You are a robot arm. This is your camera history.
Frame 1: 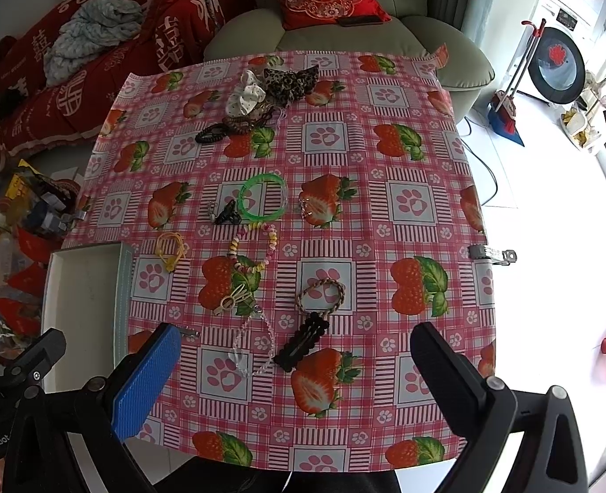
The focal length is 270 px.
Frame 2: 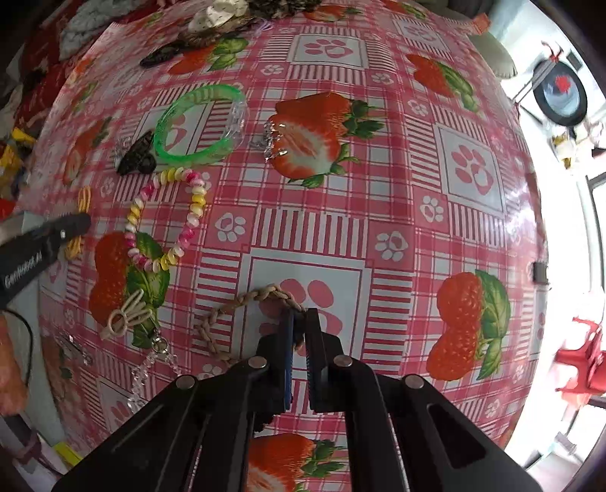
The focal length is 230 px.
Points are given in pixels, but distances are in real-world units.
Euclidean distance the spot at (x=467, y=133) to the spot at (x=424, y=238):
12.3 centimeters
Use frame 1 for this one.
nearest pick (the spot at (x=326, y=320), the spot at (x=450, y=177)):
The spot at (x=326, y=320)
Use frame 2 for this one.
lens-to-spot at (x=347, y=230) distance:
13.5 centimeters
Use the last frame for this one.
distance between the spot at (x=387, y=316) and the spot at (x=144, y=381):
17.2 centimeters
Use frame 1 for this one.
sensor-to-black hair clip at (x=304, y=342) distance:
31.5 centimeters
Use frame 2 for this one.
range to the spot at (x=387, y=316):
12.7 centimeters
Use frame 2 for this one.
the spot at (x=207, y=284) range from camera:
13.3 centimeters
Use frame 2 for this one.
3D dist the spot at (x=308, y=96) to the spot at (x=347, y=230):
11.2 centimeters
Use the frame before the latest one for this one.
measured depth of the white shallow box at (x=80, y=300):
35.0 centimeters
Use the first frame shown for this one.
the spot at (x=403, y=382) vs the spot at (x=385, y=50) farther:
The spot at (x=385, y=50)
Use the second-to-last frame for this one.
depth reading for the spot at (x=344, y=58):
51.3 centimeters
